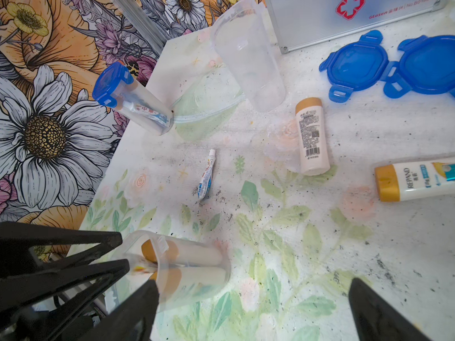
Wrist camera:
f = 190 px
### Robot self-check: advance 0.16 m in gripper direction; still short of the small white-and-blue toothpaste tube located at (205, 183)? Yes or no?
yes

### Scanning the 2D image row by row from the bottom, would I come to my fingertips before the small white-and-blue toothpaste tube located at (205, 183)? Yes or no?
yes

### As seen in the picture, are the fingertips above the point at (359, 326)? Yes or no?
yes

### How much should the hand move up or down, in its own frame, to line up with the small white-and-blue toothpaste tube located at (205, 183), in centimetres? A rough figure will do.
down 8 cm

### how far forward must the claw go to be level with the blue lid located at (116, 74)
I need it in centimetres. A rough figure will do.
35 cm

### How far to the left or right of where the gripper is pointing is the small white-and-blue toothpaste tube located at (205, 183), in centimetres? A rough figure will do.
left 9 cm

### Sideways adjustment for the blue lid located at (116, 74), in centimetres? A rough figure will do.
left 26 cm

